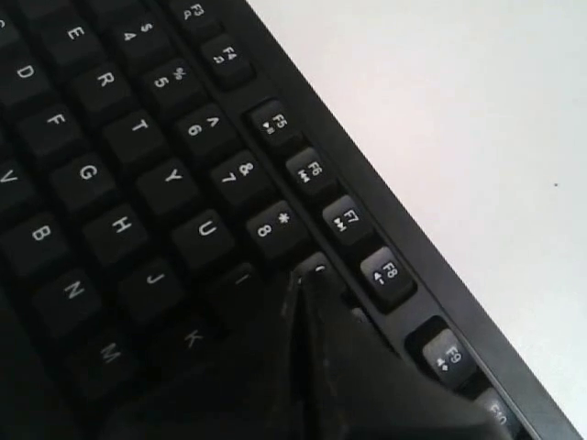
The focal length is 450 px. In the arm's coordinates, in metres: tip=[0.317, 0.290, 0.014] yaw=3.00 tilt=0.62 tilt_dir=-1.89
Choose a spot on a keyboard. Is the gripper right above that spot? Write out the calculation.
Keyboard: pixel (178, 170)
Where the gripper would land: (294, 327)
Error right in the picture ≈ -0.036 m
Error up in the picture ≈ 0.045 m
Picture right, in the arm's axes = (cos(yaw), sin(yaw)) = (cos(3.00), sin(3.00)) = (-0.990, 0.141)
Picture up, in the arm's axes = (-sin(yaw), cos(yaw)) = (-0.141, -0.990)
Move = error right × picture right + error up × picture up = -0.036 × (-0.990, 0.141) + 0.045 × (-0.141, -0.990) = (0.029, -0.050) m
Goal = tip + move = (0.317, 0.290) + (0.029, -0.050) = (0.346, 0.240) m
Distance to move = √(0.029² + (-0.050)²) = 0.058 m
Lined up (within 0.02 m)? 0.058 ≥ 0.02, so no
